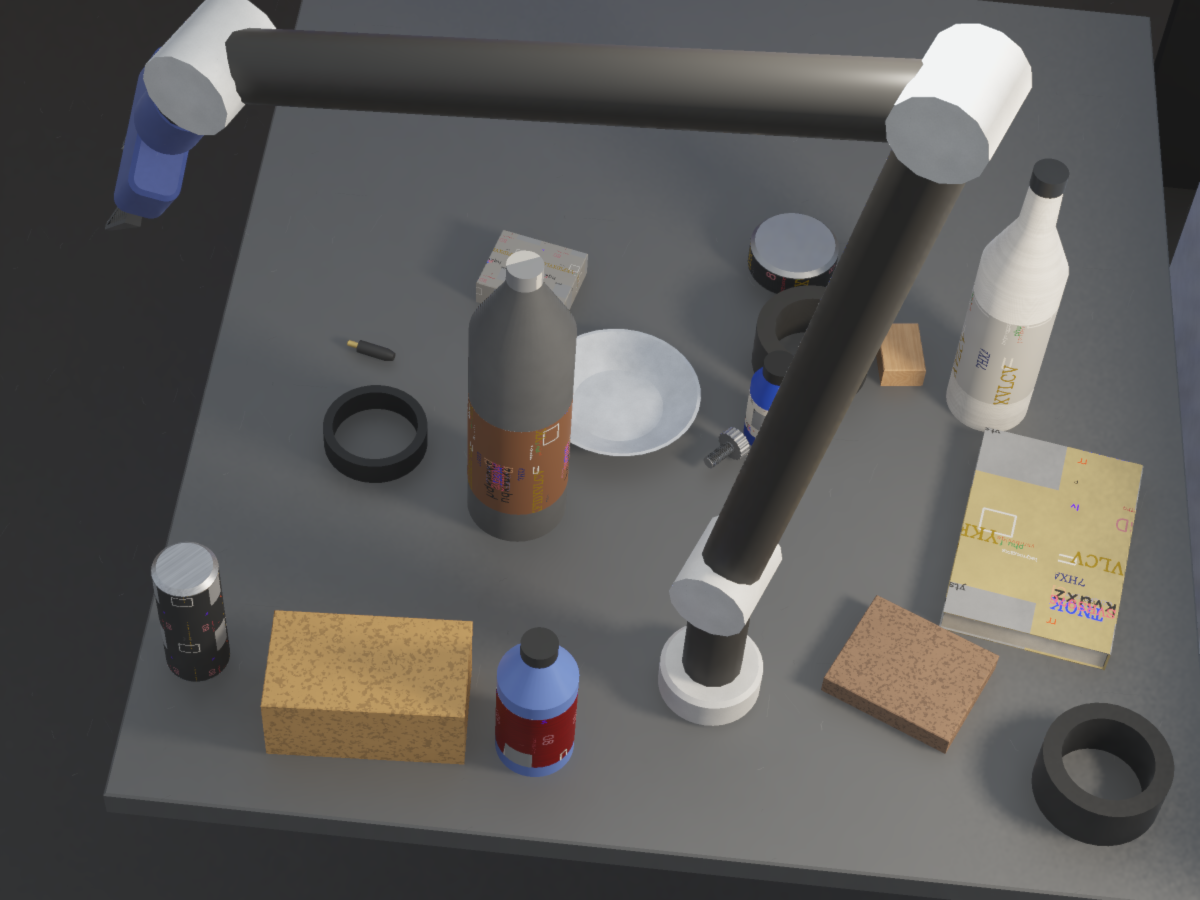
Prompt: Camera distance of the book located at (1043, 548)?
(A) 3.61 m
(B) 10.93 m
(C) 6.28 m
(D) 2.07 m
Response: D

Prompt: Camera distance of the can located at (792, 252)?
(A) 1.45 m
(B) 3.53 m
(C) 2.26 m
(D) 5.50 m
Response: C

Prompt: Camera distance of the bolt located at (728, 447)?
(A) 1.21 m
(B) 2.13 m
(C) 0.69 m
(D) 3.76 m
Response: B

Prompt: Camera distance of the spot at pixel (448, 318)?
(A) 1.02 m
(B) 0.47 m
(C) 0.21 m
(D) 2.24 m
Response: D

Prompt: Camera distance of the spot at pixel (893, 187)?
(A) 0.40 m
(B) 0.21 m
(C) 0.76 m
(D) 1.46 m
Response: D

Prompt: Camera distance of the spot at pixel (769, 374)?
(A) 0.84 m
(B) 2.09 m
(C) 1.33 m
Response: B

Prompt: What distance separates the spot at pixel (210, 1) from the camera?
(A) 1.59 m
(B) 0.37 m
(C) 0.77 m
Response: A

